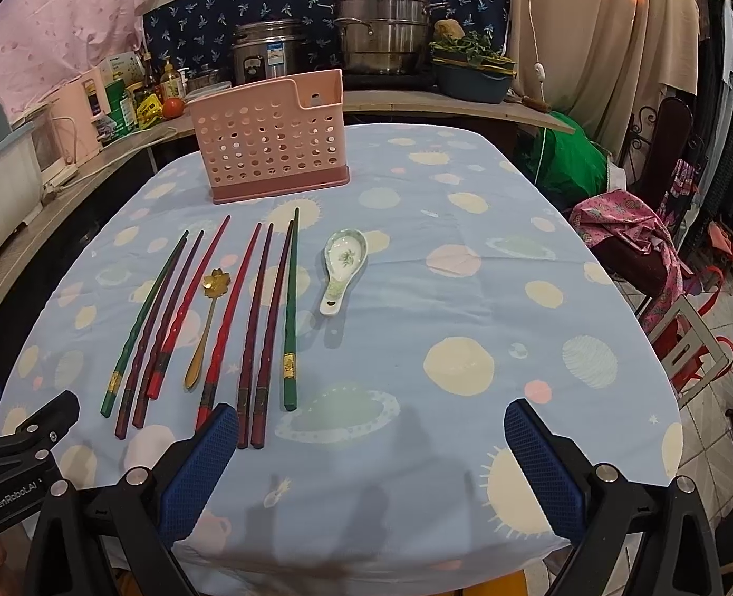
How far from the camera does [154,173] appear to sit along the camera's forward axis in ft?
2.23

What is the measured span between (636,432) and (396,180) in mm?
374

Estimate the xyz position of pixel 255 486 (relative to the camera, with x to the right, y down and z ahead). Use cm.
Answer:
(-6.3, 10.5, 15.4)

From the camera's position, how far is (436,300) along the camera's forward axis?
24.7 cm

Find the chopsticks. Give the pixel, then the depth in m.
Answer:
[271, 330], 0.232 m

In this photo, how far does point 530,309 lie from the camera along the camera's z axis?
23.7 cm

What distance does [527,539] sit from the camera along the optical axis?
0.12 metres

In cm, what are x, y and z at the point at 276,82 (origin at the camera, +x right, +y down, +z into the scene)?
(-9.8, -23.5, 29.0)

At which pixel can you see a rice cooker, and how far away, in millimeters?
(269, 48), 738 millimeters

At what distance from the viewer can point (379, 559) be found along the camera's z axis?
125 millimetres

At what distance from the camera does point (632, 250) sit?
2.458 ft

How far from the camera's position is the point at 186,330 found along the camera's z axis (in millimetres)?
239

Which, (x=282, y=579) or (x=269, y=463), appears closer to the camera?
(x=282, y=579)

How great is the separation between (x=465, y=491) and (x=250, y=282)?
0.759 feet

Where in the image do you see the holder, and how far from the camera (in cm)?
(274, 135), 33.6 cm

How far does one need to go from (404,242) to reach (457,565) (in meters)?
0.26

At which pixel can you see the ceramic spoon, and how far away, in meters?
[343, 267], 0.279 meters

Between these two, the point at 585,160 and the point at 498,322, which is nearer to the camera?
the point at 498,322

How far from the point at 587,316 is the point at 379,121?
666 mm

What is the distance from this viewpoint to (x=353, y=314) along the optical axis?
242 millimetres
